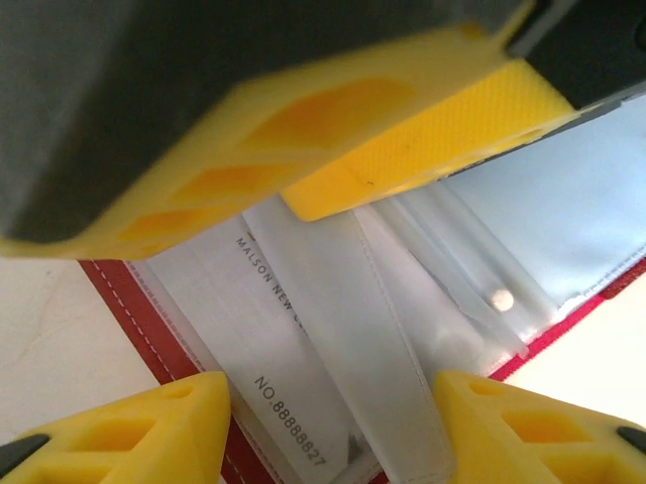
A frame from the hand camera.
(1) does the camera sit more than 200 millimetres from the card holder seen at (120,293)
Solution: Nope.
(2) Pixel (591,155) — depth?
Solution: 106 millimetres.
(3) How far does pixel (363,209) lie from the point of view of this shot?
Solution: 107 millimetres.
